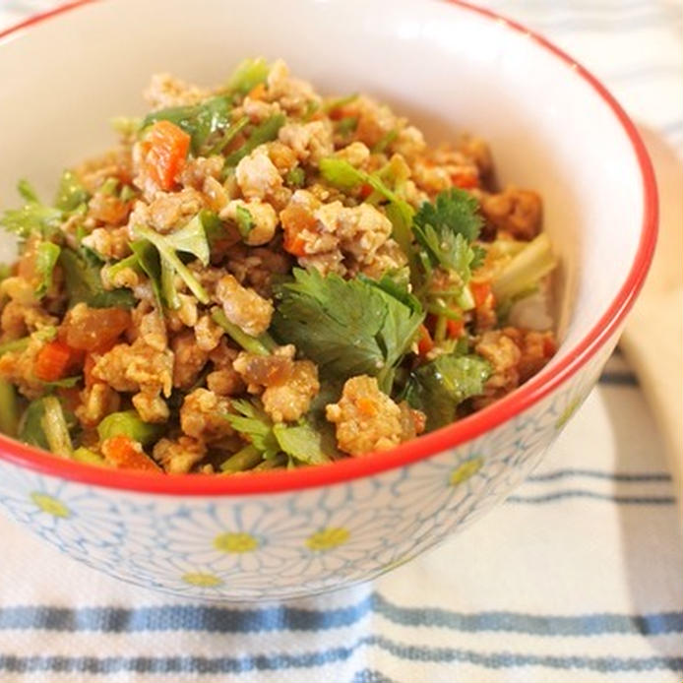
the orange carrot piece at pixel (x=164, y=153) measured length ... 1.4 cm
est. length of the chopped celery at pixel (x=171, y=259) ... 1.9 cm
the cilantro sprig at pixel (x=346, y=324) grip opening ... 2.6 cm
